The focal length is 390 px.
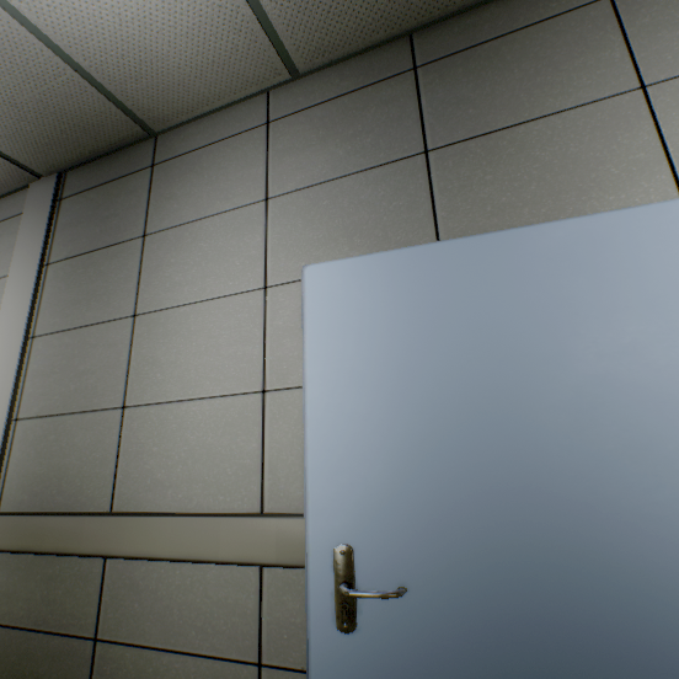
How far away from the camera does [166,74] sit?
205 centimetres

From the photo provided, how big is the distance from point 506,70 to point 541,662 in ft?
6.85

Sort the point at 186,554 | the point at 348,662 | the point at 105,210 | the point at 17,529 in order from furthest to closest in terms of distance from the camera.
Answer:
the point at 105,210
the point at 17,529
the point at 186,554
the point at 348,662

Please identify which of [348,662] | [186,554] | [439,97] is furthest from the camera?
[439,97]

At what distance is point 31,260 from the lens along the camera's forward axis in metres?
2.60

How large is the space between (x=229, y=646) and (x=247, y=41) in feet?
8.63

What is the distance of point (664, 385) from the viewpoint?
1076 mm

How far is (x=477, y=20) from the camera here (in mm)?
1757

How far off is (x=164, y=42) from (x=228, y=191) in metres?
0.73

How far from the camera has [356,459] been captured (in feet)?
4.22

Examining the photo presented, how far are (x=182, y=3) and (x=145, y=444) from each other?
2.01m

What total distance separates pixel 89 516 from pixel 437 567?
1604mm

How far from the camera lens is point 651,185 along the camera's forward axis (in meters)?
1.32

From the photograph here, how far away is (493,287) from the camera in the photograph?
4.21 feet

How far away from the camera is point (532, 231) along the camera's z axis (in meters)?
1.29

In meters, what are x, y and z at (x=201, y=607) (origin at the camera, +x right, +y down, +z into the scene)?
(-0.54, 1.05, 1.60)

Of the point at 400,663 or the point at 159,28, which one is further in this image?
the point at 159,28

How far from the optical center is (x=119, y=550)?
5.75 feet

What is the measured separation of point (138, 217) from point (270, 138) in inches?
36.5

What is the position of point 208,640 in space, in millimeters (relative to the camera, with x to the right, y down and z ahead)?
(-497, 1144, 1560)

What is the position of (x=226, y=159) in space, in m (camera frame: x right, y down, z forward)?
(-0.62, -1.01, 2.17)

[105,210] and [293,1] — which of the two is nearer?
[293,1]

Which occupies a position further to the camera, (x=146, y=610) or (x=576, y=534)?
(x=146, y=610)
